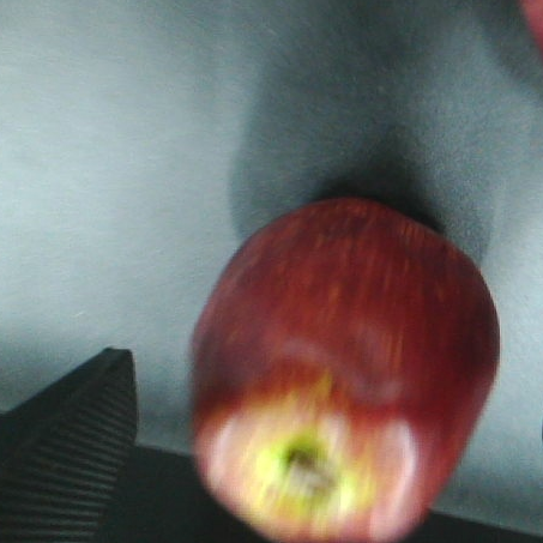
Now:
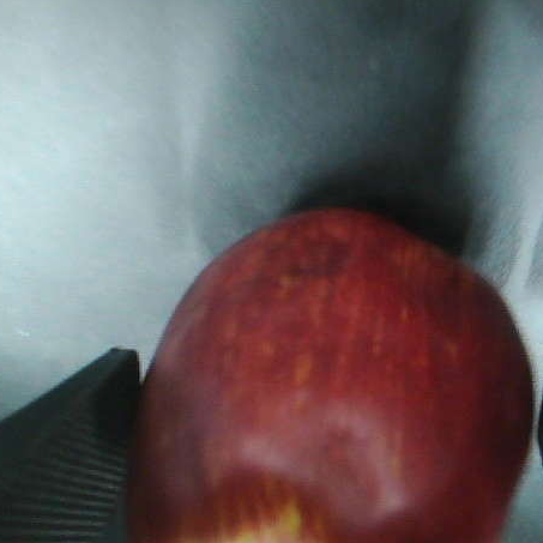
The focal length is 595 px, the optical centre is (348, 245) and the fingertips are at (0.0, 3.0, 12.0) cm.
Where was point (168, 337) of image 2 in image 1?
[227, 278]
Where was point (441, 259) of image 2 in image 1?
[433, 235]
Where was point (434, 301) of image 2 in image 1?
[428, 260]
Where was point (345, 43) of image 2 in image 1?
[360, 72]
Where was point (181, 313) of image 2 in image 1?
[237, 262]
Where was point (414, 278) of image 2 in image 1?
[413, 244]
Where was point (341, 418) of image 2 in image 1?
[360, 327]
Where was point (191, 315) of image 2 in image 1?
[246, 262]
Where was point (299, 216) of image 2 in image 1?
[324, 201]
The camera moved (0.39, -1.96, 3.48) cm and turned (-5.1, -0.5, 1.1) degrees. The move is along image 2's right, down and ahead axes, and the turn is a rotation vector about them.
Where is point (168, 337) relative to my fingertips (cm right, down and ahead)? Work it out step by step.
Same point in image 1: (227, 278)
Lens distortion: small
Corrected for the turn = (227, 278) rotated by (5.1, 0.5, -1.1) degrees = (233, 227)
Disparity in y = 227 - 337 = -110 px
Pixels from centre = 227 - 245 = -18 px
Depth = (focal length * move down - pixels from centre * move ahead) / disparity = (595 * (-1.96) - (-18) * 3.48) / (-110) = (-1166.2 - (-62.64)) / (-110) = -1103.56 / (-110) = 10.0 cm
Right of the camera = (x - centre x) * depth / focal length = (168 - 348) * 10.0 / 595 = -3.0 cm
Down from the camera = (y - centre y) * depth / focal length = (337 - 245) * 10.0 / 595 = 1.5 cm
Offset = (right, down, depth) - fingertips = (-3.0, 1.5, 10.0) - (0.0, 3.0, 12.0) = (-3.0, -1.5, -2.0) cm
Between the fingers? no
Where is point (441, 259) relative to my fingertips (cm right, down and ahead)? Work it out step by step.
Same point in image 1: (433, 235)
Lens distortion: small
Corrected for the turn = (433, 235) rotated by (5.1, 0.5, -1.1) degrees = (438, 180)
Disparity in y = 180 - 259 = -79 px
Pixels from centre = 180 - 245 = -65 px
Depth = (focal length * move down - pixels from centre * move ahead) / disparity = (595 * (-1.96) - (-65) * 3.48) / (-79) = (-1166.2 - (-226.2)) / (-79) = -940 / (-79) = 11.9 cm
Right of the camera = (x - centre x) * depth / focal length = (441 - 348) * 11.9 / 595 = 1.9 cm
Down from the camera = (y - centre y) * depth / focal length = (259 - 245) * 11.9 / 595 = 0.3 cm
Offset = (right, down, depth) - fingertips = (1.9, 0.3, 11.9) - (0.0, 3.0, 12.0) = (1.9, -2.7, -0.1) cm
Between the fingers? no
